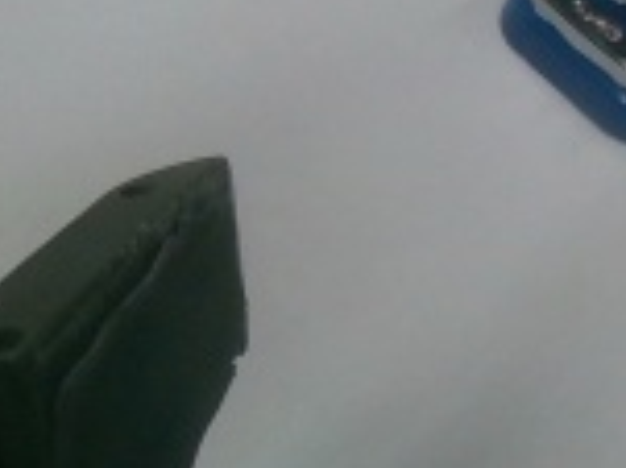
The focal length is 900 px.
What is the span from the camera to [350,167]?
19.3 centimetres

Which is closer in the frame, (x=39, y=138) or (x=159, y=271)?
(x=159, y=271)

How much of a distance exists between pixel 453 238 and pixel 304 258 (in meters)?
0.030

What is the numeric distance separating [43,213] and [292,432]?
6.8 cm

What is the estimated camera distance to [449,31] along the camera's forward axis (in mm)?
213

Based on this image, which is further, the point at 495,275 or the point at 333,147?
the point at 333,147

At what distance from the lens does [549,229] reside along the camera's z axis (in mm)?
181

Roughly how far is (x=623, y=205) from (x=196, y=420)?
121 millimetres

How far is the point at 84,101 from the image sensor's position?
0.681ft

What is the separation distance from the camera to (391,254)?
0.592ft

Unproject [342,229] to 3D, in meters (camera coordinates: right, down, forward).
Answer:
(0.007, -0.001, 0.185)

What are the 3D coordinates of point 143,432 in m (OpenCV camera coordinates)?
(-0.013, 0.016, 0.083)

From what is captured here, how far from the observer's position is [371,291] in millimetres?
176

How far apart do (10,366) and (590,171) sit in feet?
0.474

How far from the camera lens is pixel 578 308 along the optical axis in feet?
0.559

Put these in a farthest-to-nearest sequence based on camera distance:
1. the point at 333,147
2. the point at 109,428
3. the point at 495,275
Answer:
the point at 333,147
the point at 495,275
the point at 109,428

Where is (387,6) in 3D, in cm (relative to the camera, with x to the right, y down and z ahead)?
(1.8, -5.6, 21.9)

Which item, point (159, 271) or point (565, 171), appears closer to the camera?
point (159, 271)

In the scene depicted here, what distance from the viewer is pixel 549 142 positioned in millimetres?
192

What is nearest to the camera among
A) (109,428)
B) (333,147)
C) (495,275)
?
(109,428)

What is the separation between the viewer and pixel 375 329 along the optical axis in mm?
172

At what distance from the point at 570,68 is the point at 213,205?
0.124 m

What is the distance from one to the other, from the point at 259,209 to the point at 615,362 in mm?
77
